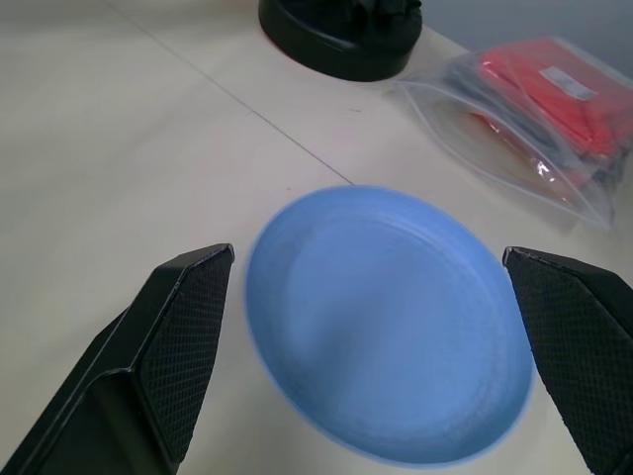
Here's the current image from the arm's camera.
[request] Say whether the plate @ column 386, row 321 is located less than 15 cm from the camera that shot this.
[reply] no
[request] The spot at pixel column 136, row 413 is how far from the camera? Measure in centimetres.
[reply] 6.0 cm
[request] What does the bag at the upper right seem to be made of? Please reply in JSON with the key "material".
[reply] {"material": "clear plastic"}
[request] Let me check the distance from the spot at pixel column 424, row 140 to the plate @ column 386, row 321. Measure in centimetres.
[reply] 22.9 cm
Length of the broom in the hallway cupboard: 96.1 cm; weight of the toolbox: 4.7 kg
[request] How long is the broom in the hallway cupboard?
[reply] 96.1 cm
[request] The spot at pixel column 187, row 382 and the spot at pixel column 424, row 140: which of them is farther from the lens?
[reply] the spot at pixel column 424, row 140
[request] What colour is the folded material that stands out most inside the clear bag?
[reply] Bright red
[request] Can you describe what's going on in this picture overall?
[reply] Two dark gripper fingers reach in from the left and right over a pale surface, with a round, shallow blue dish between them. Behind it are a transparent bag with red and grey contents and a dark, round base-like object at the top edge. A thin dark line runs across the surface towards the dish.
